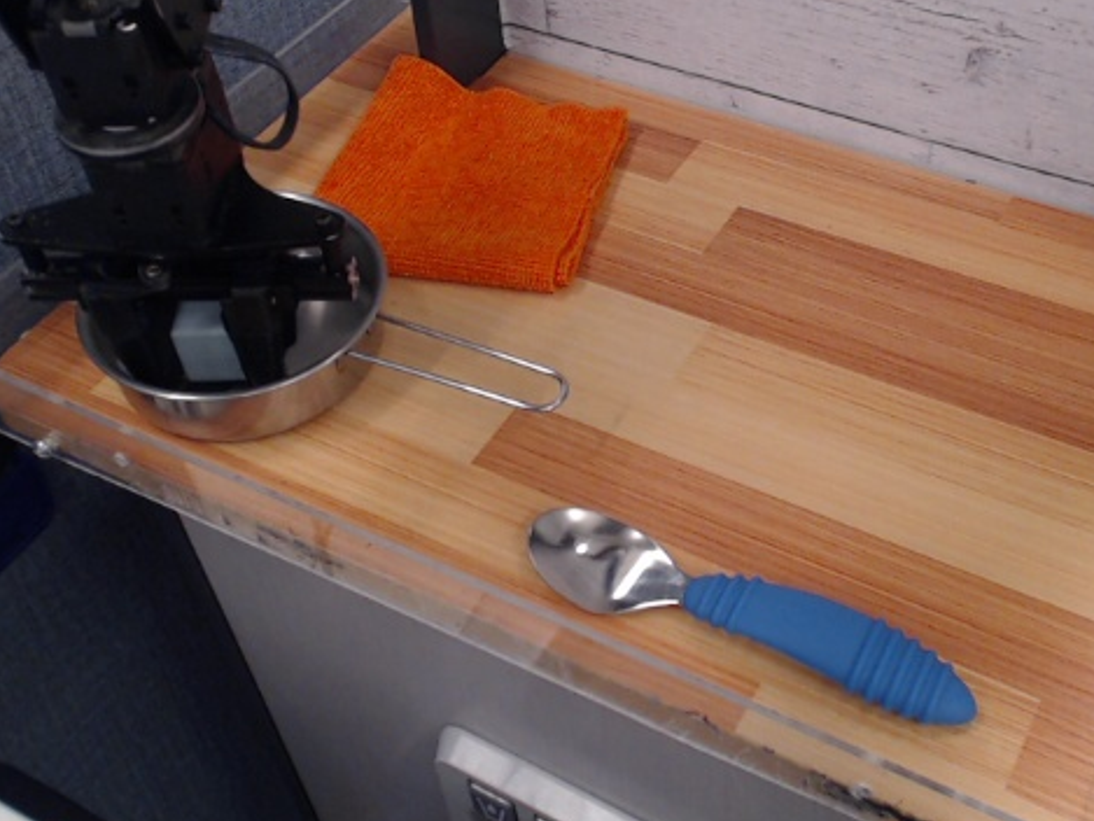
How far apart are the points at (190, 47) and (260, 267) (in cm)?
7.6
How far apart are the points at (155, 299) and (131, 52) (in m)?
0.101
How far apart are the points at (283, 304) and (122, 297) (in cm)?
4.7
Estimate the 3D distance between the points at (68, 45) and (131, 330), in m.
0.105
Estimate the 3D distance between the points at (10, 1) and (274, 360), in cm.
13.5
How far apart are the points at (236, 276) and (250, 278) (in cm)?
0.9
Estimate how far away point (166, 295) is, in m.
0.446
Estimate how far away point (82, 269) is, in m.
0.437
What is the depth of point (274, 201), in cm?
43.9
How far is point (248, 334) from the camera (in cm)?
44.6
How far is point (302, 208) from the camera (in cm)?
43.7
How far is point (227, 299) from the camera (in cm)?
43.5
